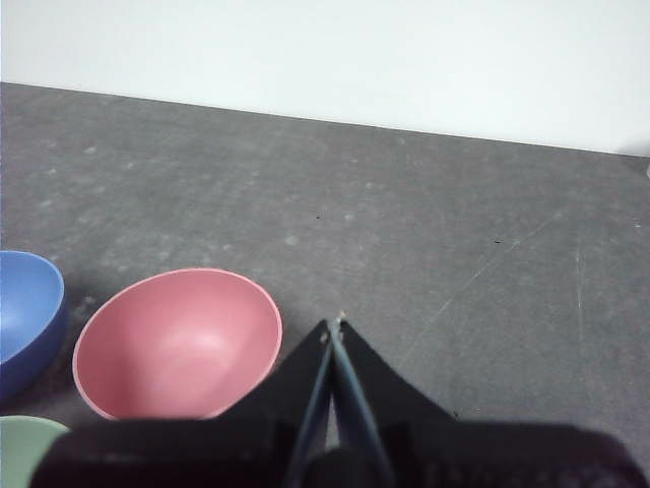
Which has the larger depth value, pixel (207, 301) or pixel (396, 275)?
pixel (396, 275)
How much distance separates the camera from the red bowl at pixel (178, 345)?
40.7 cm
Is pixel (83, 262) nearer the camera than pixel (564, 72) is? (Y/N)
Y
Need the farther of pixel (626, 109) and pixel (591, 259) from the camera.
pixel (626, 109)
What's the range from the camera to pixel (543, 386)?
40.8 cm
